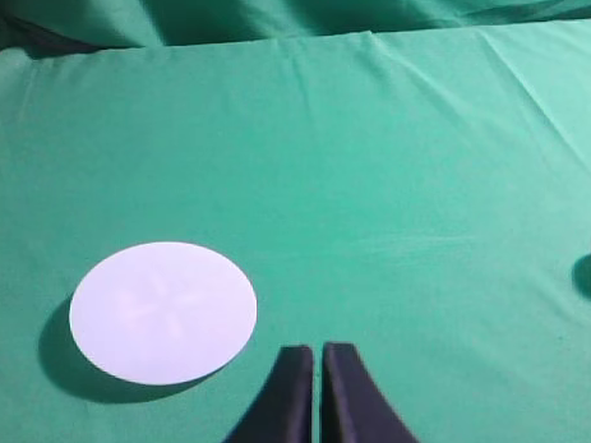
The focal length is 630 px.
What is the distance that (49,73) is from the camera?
67.1 cm

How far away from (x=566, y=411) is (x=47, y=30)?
628 millimetres

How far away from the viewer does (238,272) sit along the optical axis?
0.439 metres

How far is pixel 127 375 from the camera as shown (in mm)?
370

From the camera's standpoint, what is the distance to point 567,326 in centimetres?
40.3

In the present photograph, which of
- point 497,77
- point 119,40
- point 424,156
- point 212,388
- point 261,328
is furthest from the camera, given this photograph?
point 119,40

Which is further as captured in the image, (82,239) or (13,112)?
(13,112)

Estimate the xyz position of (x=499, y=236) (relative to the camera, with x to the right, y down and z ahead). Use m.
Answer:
(0.153, 0.011, 0.467)

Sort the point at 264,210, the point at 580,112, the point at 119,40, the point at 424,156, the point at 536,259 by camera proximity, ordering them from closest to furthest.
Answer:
the point at 536,259 < the point at 264,210 < the point at 424,156 < the point at 580,112 < the point at 119,40

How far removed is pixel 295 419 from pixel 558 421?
0.313m

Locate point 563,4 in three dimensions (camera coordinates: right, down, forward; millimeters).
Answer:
(325, -263, 764)

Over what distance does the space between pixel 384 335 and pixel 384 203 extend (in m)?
0.133

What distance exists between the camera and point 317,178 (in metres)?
0.527

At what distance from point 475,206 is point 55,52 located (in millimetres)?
494

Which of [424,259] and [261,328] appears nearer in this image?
[261,328]

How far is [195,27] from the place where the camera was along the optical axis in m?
0.731

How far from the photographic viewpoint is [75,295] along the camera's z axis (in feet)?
1.348

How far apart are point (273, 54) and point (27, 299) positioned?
1.282 ft

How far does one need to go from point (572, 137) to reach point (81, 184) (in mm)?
430

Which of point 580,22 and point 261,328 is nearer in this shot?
point 261,328

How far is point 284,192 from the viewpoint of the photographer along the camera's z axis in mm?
513

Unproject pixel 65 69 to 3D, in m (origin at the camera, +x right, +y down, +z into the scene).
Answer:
(-0.243, -0.161, 0.675)

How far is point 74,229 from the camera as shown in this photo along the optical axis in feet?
1.579
